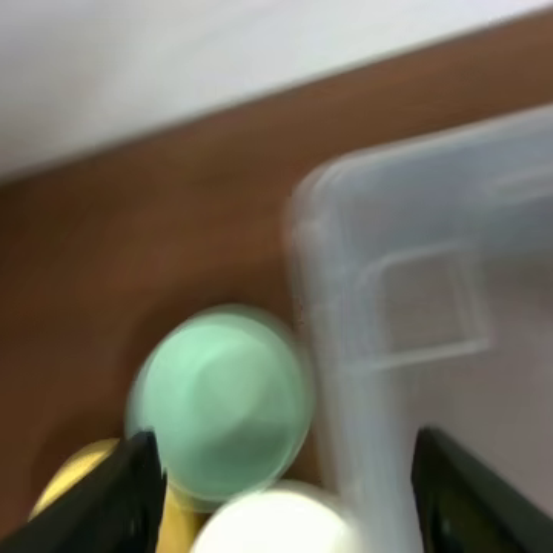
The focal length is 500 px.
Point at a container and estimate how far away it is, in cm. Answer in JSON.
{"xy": [461, 223], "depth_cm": 32.6}
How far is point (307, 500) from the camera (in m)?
0.324
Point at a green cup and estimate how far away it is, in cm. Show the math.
Location: (221, 392)
Edges: (168, 335), (283, 472)
Span in pixels = √((283 − 168)² + (472 − 335)²) = 179 px
Actual span ≈ 12.3 cm
Depth = focal length × actual span / span in pixels = 500 × 12.3 / 179 = 34.4 cm
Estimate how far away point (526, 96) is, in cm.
37.7
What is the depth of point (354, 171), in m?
0.250
